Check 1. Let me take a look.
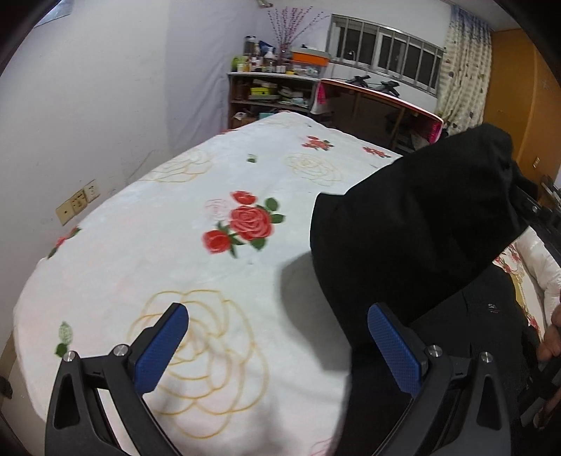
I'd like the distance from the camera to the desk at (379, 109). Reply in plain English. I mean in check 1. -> 135.0 cm.
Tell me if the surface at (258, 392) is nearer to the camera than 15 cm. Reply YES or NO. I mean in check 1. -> NO
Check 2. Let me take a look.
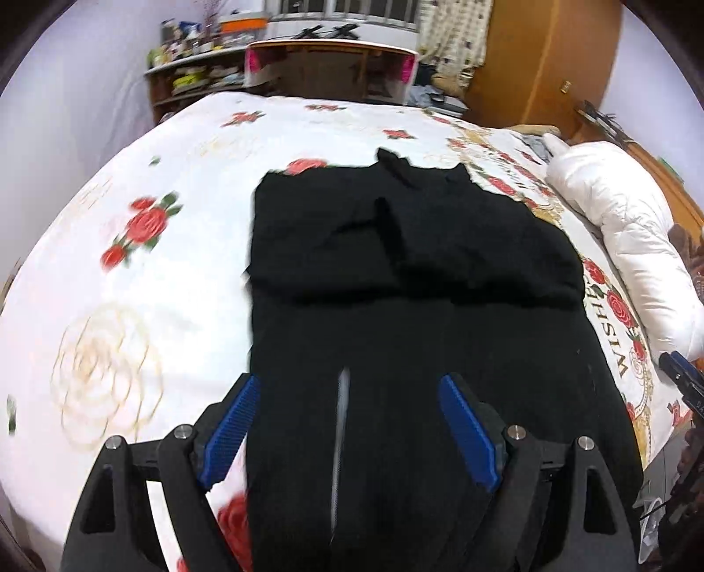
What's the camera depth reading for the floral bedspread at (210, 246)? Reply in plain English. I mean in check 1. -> That's 34.2 cm.
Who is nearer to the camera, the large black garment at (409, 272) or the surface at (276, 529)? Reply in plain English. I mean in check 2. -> It's the surface at (276, 529).
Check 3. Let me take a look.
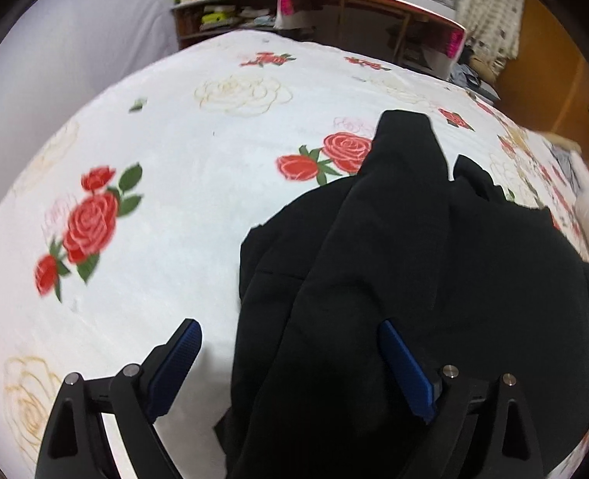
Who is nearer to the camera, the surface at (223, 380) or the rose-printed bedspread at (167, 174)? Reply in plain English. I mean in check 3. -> The surface at (223, 380) is nearer the lens.
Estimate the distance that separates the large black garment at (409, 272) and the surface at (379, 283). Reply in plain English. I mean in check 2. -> About 3.5 cm apart.
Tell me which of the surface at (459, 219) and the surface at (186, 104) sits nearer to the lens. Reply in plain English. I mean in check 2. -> The surface at (459, 219) is the nearer one.
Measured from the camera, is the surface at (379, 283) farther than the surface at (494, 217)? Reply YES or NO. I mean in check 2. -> NO
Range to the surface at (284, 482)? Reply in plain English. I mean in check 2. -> Approximately 17.6 cm.
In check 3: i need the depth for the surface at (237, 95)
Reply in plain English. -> About 35.8 cm.
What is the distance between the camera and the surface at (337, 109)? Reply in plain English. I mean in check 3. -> It's 35.6 cm away.
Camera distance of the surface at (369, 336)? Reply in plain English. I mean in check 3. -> It's about 10.1 cm away.
